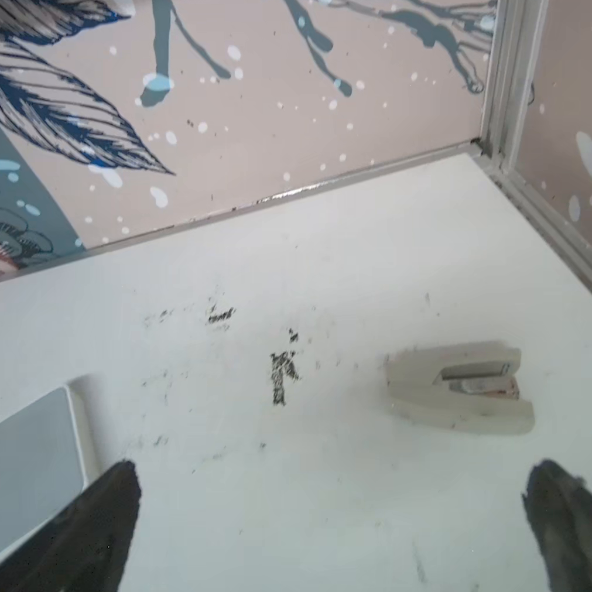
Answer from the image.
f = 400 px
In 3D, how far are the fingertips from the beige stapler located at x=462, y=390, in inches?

8.5 inches

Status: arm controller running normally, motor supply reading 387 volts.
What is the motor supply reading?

The motor supply is reading 387 volts.

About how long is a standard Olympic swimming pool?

50 metres

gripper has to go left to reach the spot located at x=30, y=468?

yes

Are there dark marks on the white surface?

Yes, there are.

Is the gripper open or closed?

The gripper is open.

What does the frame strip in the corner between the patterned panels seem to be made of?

It seems to be made of metal.

